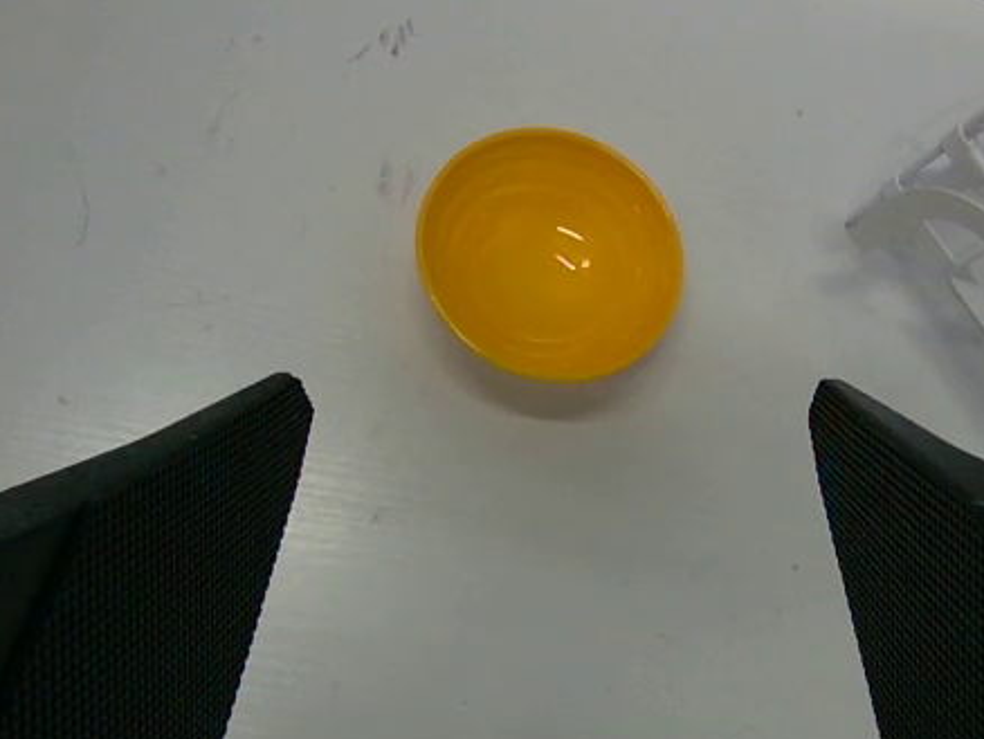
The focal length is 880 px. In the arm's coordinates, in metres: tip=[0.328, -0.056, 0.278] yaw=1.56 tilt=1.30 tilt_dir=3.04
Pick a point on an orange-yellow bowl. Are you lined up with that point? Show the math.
Orange-yellow bowl: at (551, 250)
Where the gripper would land, going straight down: (398, 557)
Gap right in the picture ≈ 0.058 m
Gap up in the picture ≈ 0.146 m
Picture right, in the arm's axes = (cos(yaw), sin(yaw)) = (cos(1.56), sin(1.56)) = (0.011, 1.000)
Picture up, in the arm's axes = (-sin(yaw), cos(yaw)) = (-1.000, 0.011)
Move = gap right × picture right + gap up × picture up = 0.058 × (0.011, 1.000) + 0.146 × (-1.000, 0.011) = (-0.145, 0.060) m
Goal = tip + move = (0.328, -0.056) + (-0.145, 0.060) = (0.183, 0.004) m
Length of the move = √((-0.145)² + 0.060²) = 0.157 m
Lined up (within 0.02 m)? 0.157 ≥ 0.02, so no
